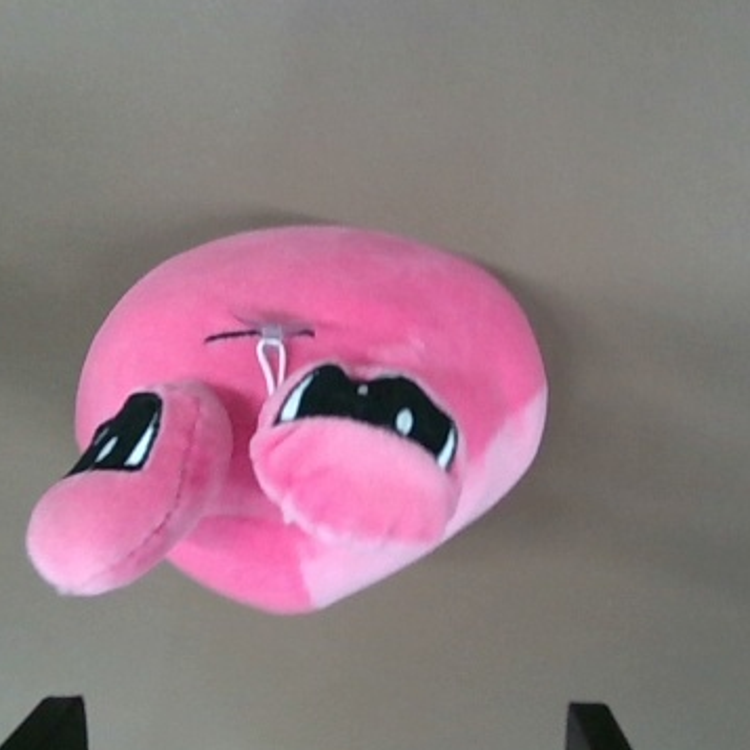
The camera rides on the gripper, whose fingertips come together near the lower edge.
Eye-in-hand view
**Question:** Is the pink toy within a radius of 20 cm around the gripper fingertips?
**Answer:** yes

